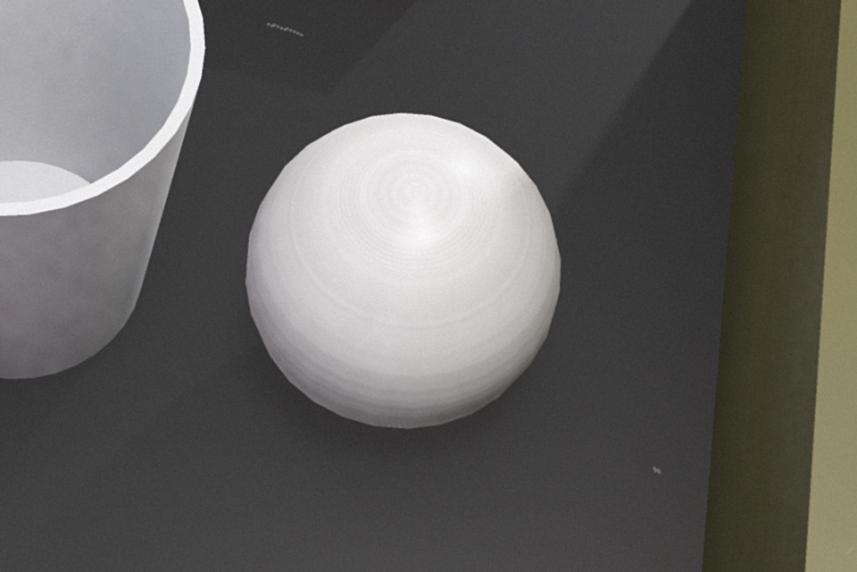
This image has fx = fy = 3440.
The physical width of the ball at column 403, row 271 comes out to 7.3 cm.
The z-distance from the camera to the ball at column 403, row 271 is 77.4 cm.
